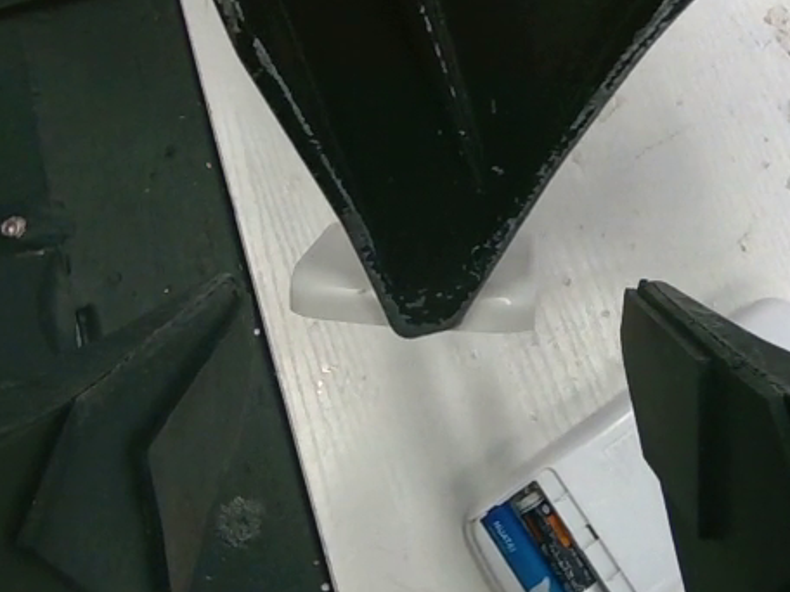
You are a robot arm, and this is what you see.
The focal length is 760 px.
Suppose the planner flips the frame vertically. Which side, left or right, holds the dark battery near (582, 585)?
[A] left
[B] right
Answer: B
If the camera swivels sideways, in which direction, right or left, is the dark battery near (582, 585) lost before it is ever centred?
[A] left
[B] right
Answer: A
